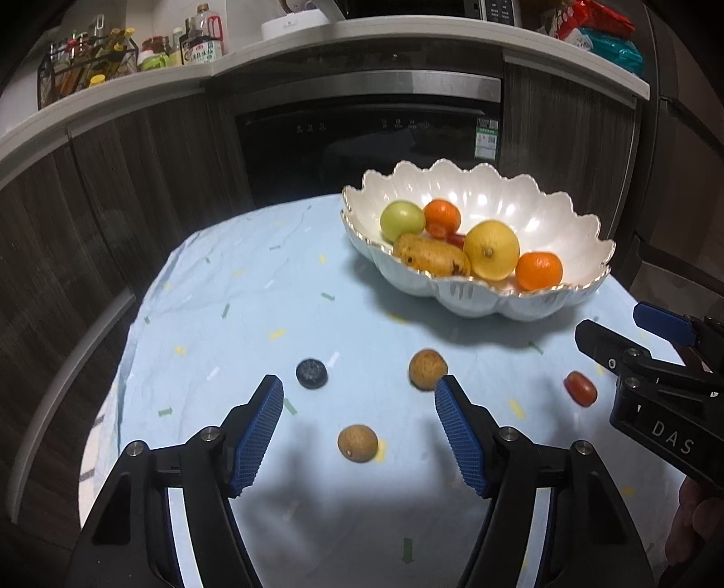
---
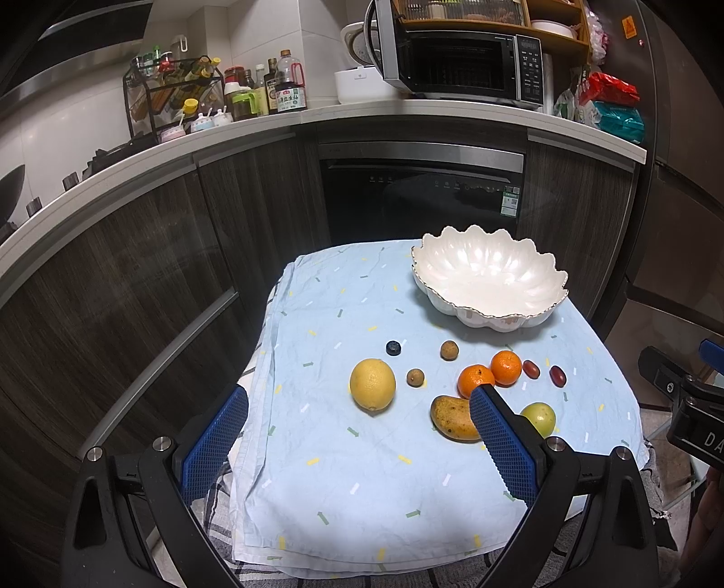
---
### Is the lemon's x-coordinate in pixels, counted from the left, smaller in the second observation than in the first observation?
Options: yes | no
yes

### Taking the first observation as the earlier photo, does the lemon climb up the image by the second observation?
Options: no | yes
no

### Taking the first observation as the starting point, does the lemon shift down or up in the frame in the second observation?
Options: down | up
down

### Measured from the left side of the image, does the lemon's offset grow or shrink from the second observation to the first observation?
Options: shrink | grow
grow

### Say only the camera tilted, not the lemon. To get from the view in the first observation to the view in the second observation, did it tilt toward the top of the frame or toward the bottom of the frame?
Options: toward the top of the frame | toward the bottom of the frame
toward the top of the frame

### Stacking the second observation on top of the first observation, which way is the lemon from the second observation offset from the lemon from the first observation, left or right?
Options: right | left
left

